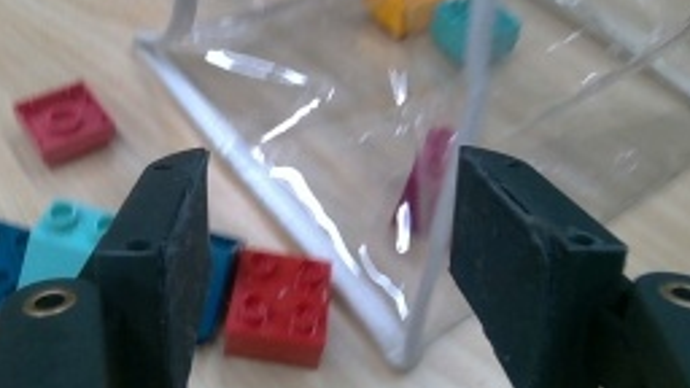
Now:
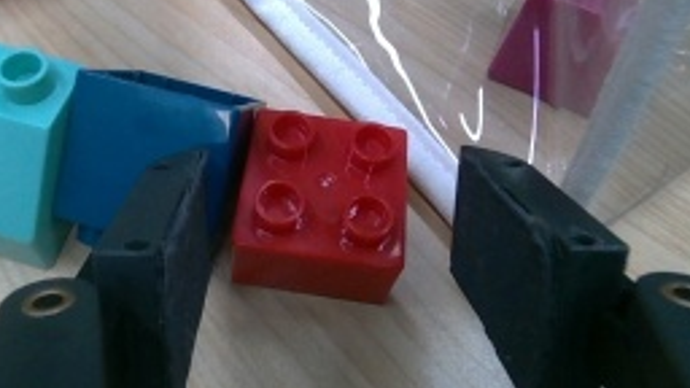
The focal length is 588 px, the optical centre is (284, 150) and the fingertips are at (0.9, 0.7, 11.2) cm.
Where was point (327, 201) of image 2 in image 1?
[282, 305]
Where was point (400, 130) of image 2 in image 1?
[326, 263]
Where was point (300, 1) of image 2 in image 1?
[269, 172]
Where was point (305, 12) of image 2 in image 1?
[272, 180]
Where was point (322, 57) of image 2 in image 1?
[282, 211]
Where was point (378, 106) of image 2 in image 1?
[317, 244]
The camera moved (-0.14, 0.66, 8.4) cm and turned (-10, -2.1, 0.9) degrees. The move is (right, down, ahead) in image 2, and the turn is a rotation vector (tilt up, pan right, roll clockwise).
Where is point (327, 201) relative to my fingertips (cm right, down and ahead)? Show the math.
In image 1: (282, 305)
Lens distortion: small
With the camera's turn undone = (282, 305) rotated by (10, 2.1, -0.9) degrees = (305, 199)
Shift in x = 305 - 327 = -22 px
Pixels from centre = 305 - 284 = 21 px
Depth = (focal length * move right - pixels from centre * move ahead) / shift = (588 * (-0.14) - 21 * 8.4) / (-22) = (-82.32 - 176.4) / (-22) = -258.72 / (-22) = 11.8 cm
Right of the camera = (x - centre x) * depth / focal length = (327 - 284) * 11.8 / 588 = 0.9 cm
Down from the camera = (y - centre y) * depth / focal length = (201 - 150) * 11.8 / 588 = 1.0 cm
From the fingertips = (right, down, depth) - fingertips = (0.9, 1.0, 11.8) - (0.9, 0.7, 11.2) = (0.0, 0.3, 0.6) cm
Between the fingers? yes
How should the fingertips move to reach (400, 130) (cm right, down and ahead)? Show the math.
In image 1: (326, 263)
Lens distortion: small
With the camera's turn undone = (326, 263) rotated by (10, 2.1, -0.9) degrees = (348, 158)
Shift in x = 348 - 400 = -52 px
Pixels from centre = 348 - 284 = 64 px
Depth = (focal length * move right - pixels from centre * move ahead) / shift = (588 * (-0.14) - 64 * 8.4) / (-52) = (-82.32 - 537.6) / (-52) = -619.92 / (-52) = 11.9 cm
Right of the camera = (x - centre x) * depth / focal length = (400 - 284) * 11.9 / 588 = 2.3 cm
Down from the camera = (y - centre y) * depth / focal length = (130 - 150) * 11.9 / 588 = -0.4 cm
From the fingertips = (right, down, depth) - fingertips = (2.3, -0.4, 11.9) - (0.9, 0.7, 11.2) = (1.4, -1.1, 0.7) cm
Between the fingers? maybe
